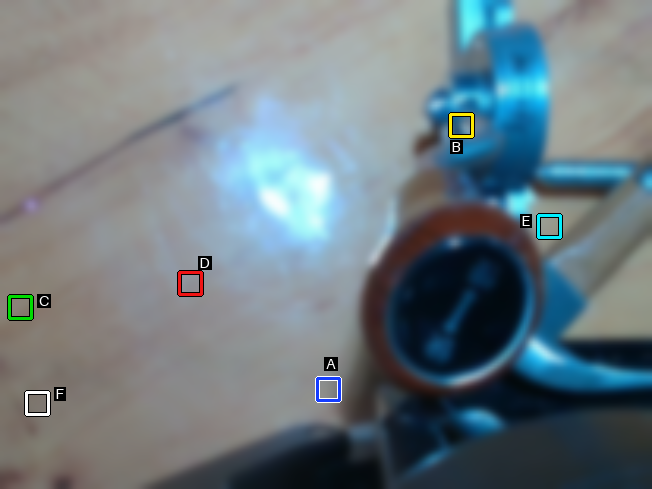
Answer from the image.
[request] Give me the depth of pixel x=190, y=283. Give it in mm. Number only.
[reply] 418
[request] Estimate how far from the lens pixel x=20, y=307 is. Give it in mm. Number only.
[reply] 412
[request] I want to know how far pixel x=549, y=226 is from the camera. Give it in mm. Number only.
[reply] 432
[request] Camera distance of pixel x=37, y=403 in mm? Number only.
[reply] 408
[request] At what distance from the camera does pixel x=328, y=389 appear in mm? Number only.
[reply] 417
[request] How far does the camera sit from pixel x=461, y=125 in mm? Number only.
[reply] 367
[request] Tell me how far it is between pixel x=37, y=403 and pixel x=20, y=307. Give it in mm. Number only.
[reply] 51
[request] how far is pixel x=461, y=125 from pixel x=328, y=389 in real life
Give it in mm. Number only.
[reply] 153
